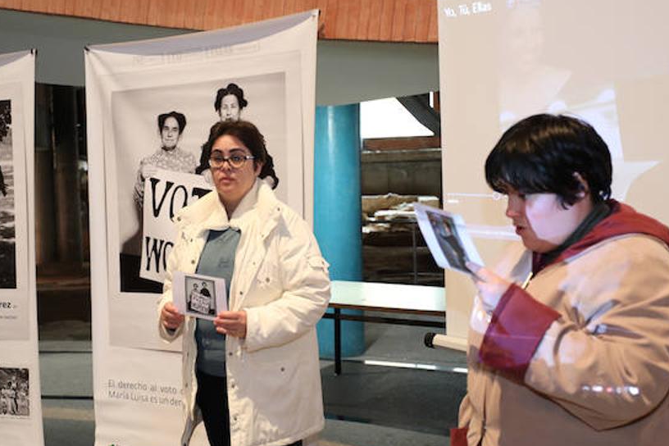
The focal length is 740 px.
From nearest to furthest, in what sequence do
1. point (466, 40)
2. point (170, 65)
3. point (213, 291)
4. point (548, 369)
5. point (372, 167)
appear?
point (548, 369) → point (213, 291) → point (466, 40) → point (170, 65) → point (372, 167)

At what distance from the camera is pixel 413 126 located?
946 cm

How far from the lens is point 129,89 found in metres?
3.32

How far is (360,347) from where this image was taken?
273 inches

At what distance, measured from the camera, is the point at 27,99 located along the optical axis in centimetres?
347

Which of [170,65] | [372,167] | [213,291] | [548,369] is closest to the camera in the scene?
[548,369]

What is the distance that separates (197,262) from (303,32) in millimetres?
1096

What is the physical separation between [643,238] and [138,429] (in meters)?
2.66

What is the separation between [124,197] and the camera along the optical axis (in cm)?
334

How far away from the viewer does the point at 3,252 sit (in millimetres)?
3517

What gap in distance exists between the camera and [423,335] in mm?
7772

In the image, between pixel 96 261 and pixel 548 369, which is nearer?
pixel 548 369

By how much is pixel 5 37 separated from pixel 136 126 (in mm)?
2007

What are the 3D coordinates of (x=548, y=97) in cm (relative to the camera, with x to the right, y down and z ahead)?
(71, -42, 255)

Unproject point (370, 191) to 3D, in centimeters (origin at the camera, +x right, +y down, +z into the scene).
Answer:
(48, -43, 1028)

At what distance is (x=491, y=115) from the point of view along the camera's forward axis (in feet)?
8.87

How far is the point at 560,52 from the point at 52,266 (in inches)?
394

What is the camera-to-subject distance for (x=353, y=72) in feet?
16.3

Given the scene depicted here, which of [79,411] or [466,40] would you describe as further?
[79,411]

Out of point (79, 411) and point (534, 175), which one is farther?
point (79, 411)

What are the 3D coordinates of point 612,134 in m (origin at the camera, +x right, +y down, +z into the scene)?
(0.87, -0.28, 2.43)

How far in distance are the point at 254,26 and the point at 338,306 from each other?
2.38 metres

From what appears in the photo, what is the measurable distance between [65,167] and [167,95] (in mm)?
8469
